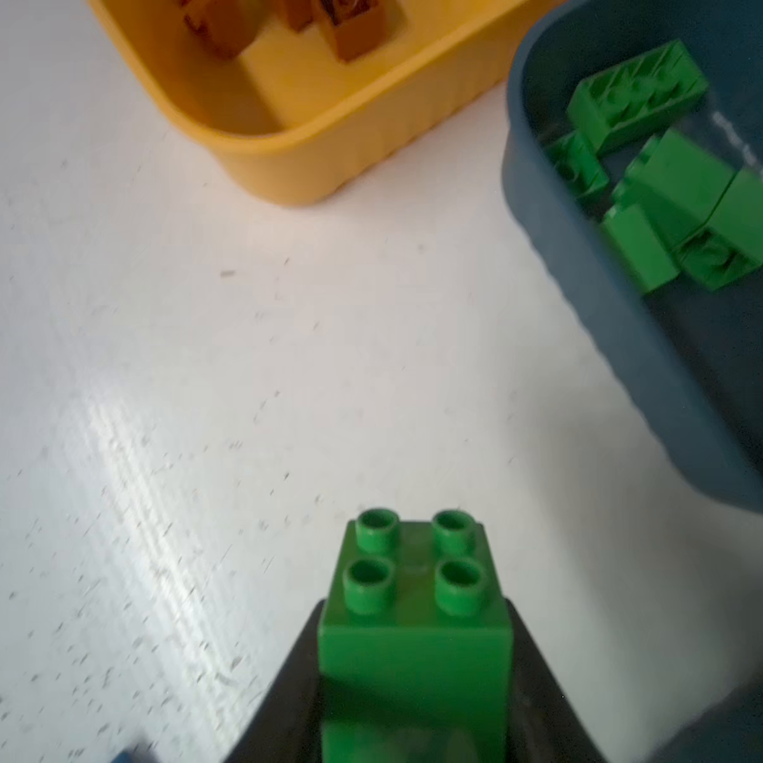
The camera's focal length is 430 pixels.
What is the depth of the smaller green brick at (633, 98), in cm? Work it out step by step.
Physical size ≈ 7.3 cm
Edges: (574, 125), (700, 70)
Size in the image = √((700 − 574)² + (125 − 70)²) = 137 px
Distance = focal length × physical size ÷ size in the image = 430 × 7.3 ÷ 137 = 22.9 cm
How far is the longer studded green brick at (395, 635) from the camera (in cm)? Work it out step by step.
Physical size ≈ 3.1 cm
Edges: (318, 635), (512, 635)
Size in the image = 512 − 318 = 194 px
Distance = focal length × physical size ÷ size in the image = 430 × 3.1 ÷ 194 = 6.9 cm
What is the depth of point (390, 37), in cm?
25.3
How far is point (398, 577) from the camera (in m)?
0.080
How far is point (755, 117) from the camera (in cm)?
23.6
